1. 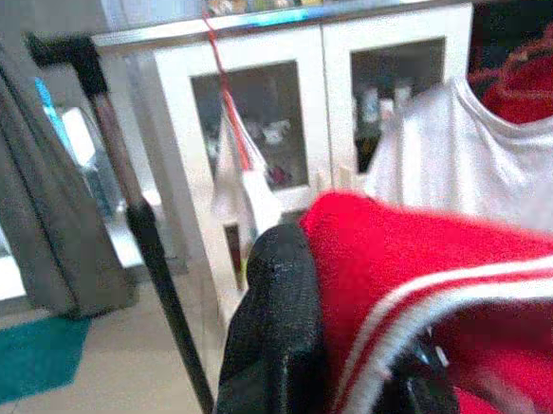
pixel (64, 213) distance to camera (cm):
117.6
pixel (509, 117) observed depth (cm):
51.8
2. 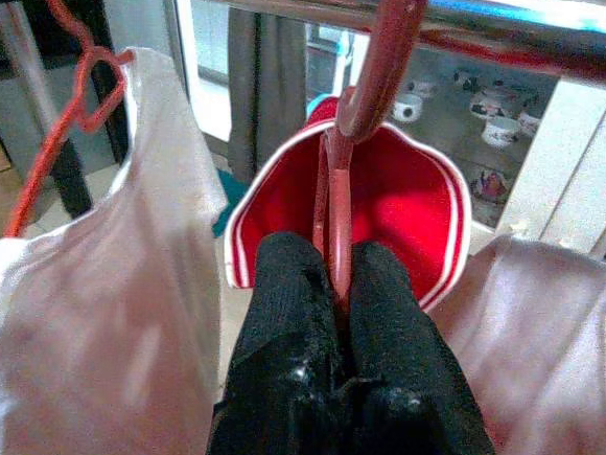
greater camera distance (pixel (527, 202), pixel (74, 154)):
pixel (527, 202)
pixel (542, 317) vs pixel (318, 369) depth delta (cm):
16.4
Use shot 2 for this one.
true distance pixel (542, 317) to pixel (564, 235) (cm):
50.0
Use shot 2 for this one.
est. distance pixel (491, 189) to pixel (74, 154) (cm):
66.3
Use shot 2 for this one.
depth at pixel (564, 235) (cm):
64.5
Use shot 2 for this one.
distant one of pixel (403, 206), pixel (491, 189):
pixel (491, 189)
